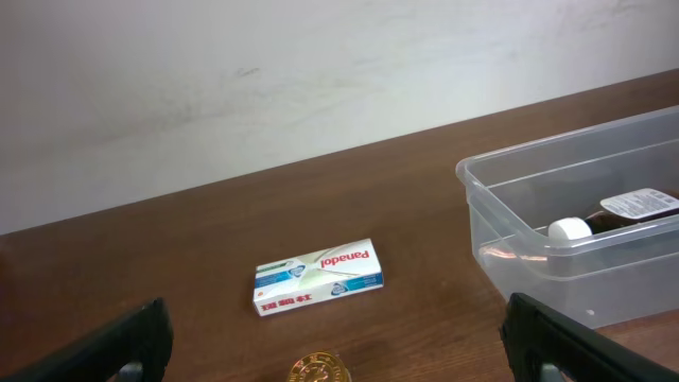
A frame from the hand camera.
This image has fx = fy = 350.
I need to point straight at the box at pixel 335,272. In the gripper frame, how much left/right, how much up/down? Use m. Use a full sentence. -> Move the gripper 0.005 meters to the left and 0.140 meters down.
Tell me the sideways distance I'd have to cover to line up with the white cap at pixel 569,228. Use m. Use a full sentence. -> Compared with the fingertips, the white cap at pixel 569,228 sits off to the side by 0.191 meters to the right.
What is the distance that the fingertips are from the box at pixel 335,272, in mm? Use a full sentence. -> Measured from the fingertips, the box at pixel 335,272 is 235 millimeters away.
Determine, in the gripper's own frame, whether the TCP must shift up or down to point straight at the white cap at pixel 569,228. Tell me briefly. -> Move down.
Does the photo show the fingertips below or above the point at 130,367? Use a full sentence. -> In the photo, the fingertips are above the point at 130,367.
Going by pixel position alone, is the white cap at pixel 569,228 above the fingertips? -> Yes.
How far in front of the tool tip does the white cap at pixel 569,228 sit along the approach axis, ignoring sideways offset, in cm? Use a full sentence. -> The remaining forward travel before the fingers are even with the white cap at pixel 569,228 is 17.3 centimeters.
